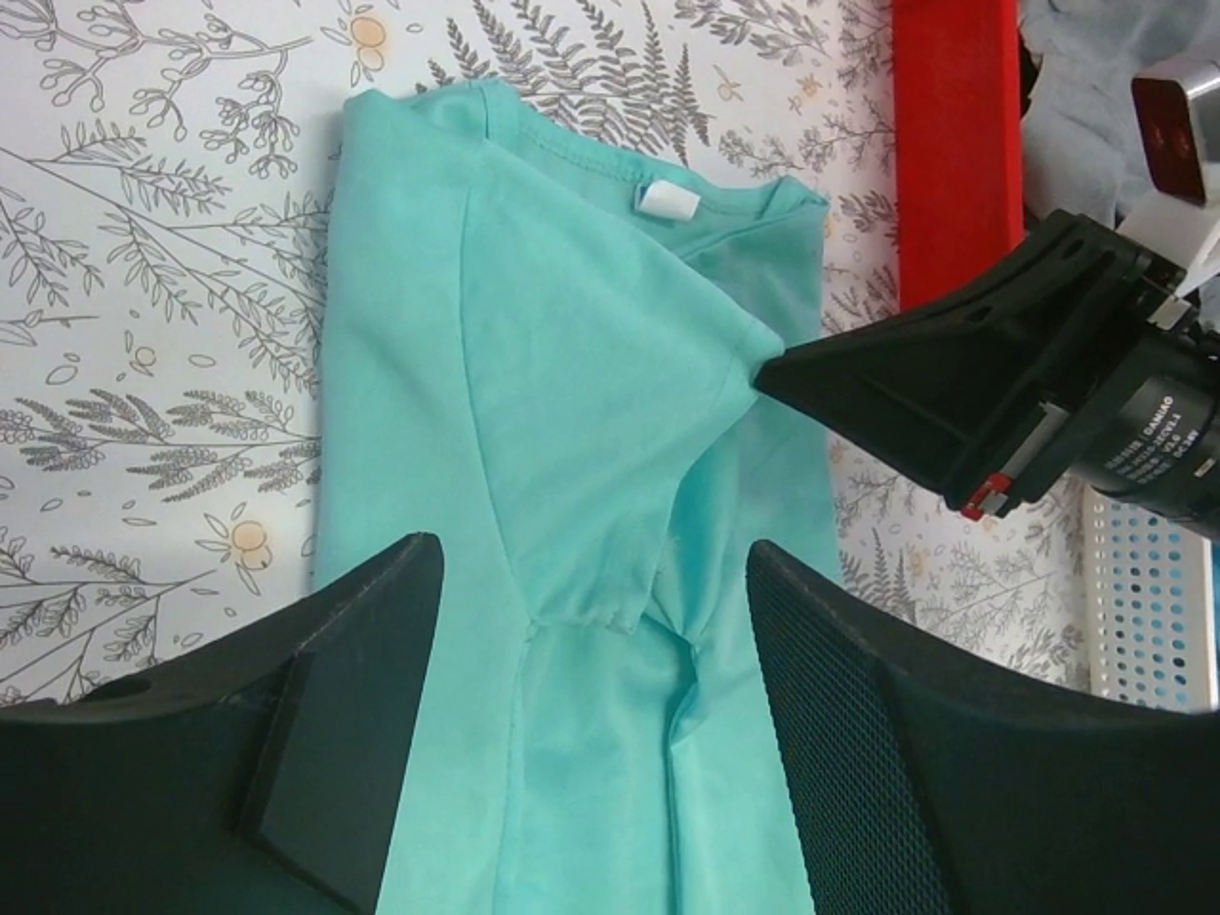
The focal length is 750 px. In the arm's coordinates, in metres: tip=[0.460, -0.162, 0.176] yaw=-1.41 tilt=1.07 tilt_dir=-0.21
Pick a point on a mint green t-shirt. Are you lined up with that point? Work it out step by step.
Mint green t-shirt: at (544, 351)
Spot straight below the gripper: (365, 541)
Gap right in the image ≈ 0.052 m
Gap up in the image ≈ 0.071 m
Image right, in the arm's axes = (cos(yaw), sin(yaw)) = (cos(-1.41), sin(-1.41)) = (0.160, -0.987)
Image up, in the arm's axes = (-sin(yaw), cos(yaw)) = (0.987, 0.160)
Move = gap right × image right + gap up × image up = 0.052 × (0.160, -0.987) + 0.071 × (0.987, 0.160) = (0.078, -0.040) m
New position = tip + move = (0.460, -0.162) + (0.078, -0.040) = (0.538, -0.202) m
Distance to move = √(0.078² + (-0.040)²) = 0.088 m
Lined up (within 0.02 m)? 0.088 ≥ 0.02, so no
